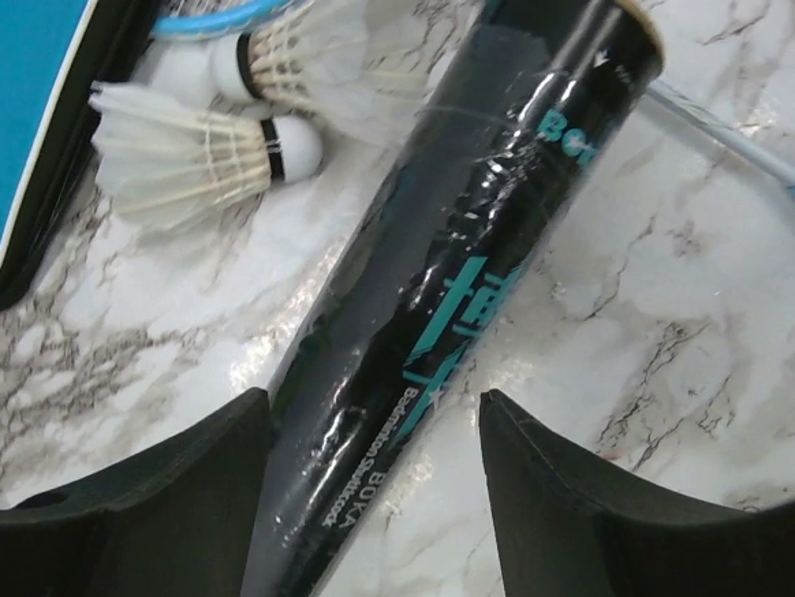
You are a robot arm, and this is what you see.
Q: Tool tip moves 5 centimetres along its heading. Still short of the glossy dark tube at (x=547, y=78) afterwards? Reply YES or NO.
A: YES
Q: Relative to where the hand is now, is the white shuttlecock at (x=176, y=164) left or right?
A: left
Q: What is the projected distance from the fingertips to the white shuttlecock at (x=176, y=164) along the approach direction?
A: 9.3 centimetres
